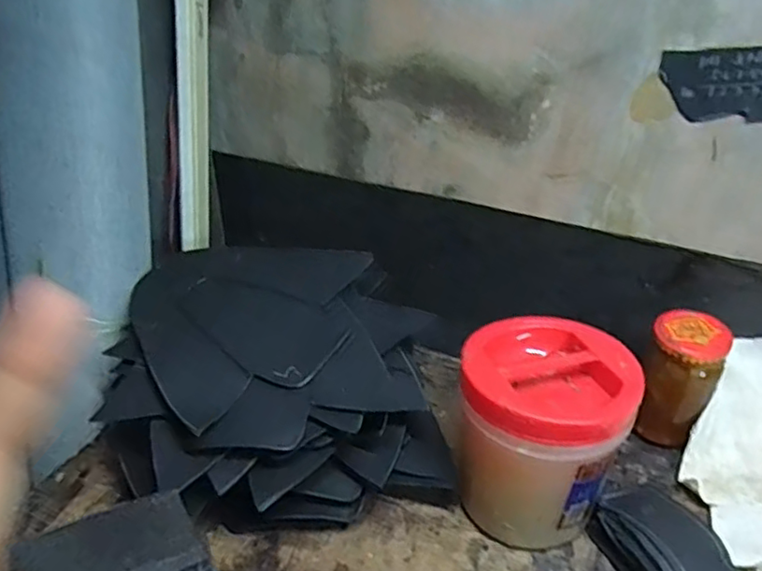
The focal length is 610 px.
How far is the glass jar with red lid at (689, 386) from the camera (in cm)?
53.1
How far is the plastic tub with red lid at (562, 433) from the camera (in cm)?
46.2
